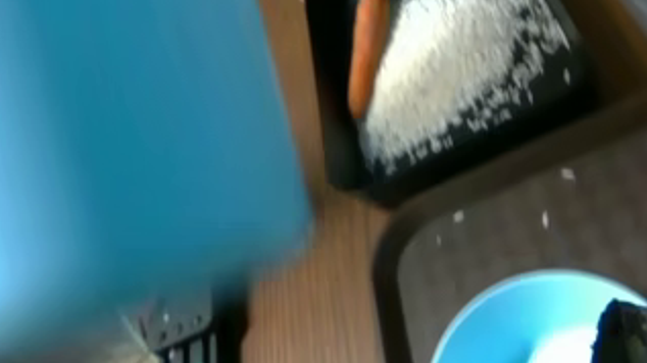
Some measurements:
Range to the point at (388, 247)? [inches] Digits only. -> 17.8
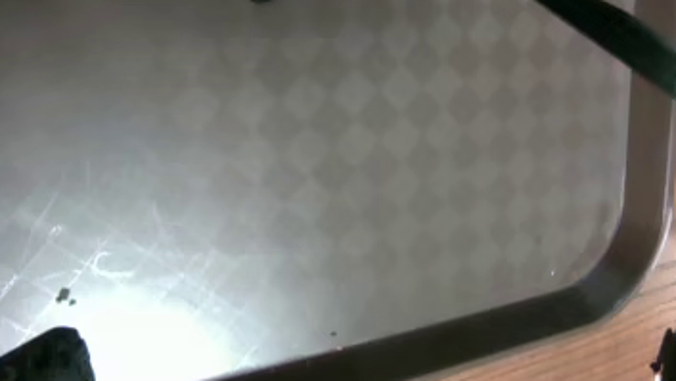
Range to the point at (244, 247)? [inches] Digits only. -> 8.2
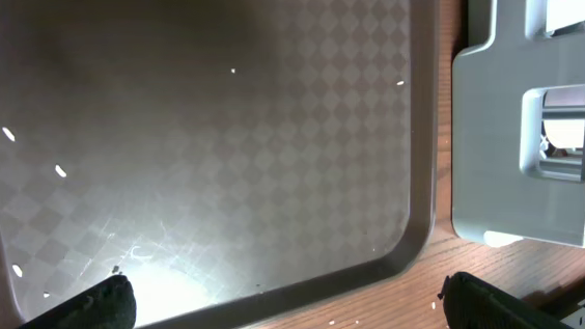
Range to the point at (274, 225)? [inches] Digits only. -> 9.1
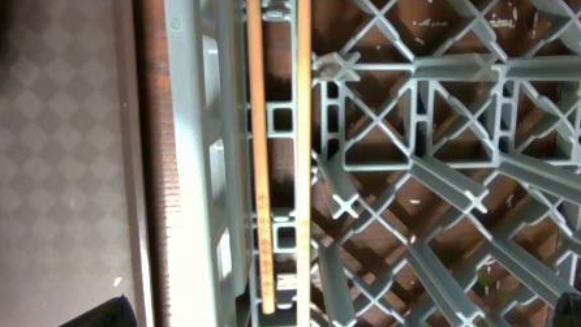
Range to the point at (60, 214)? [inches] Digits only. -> 10.0
